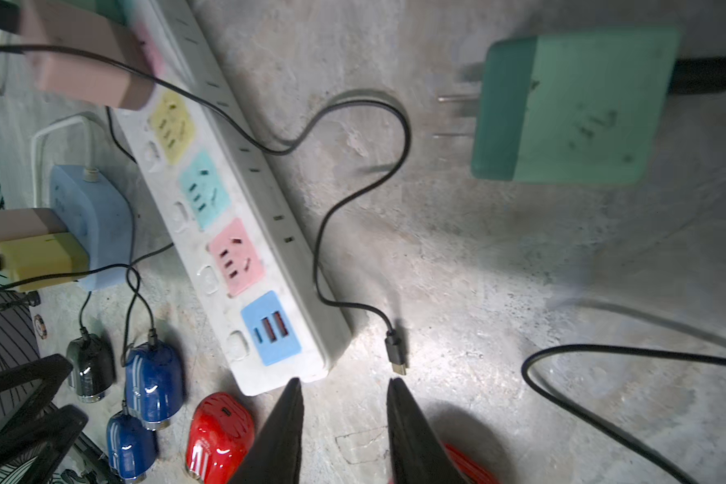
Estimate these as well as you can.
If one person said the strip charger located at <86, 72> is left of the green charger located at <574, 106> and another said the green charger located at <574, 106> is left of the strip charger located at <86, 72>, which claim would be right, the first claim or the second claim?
The first claim
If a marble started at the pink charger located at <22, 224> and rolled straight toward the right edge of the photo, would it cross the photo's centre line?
Yes
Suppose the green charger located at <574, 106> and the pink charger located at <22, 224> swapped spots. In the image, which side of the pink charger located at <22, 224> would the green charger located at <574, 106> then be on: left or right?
Left
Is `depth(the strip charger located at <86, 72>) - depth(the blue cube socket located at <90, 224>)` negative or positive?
Negative
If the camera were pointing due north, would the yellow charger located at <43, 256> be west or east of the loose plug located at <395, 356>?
West
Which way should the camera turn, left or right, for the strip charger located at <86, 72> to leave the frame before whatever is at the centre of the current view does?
Right
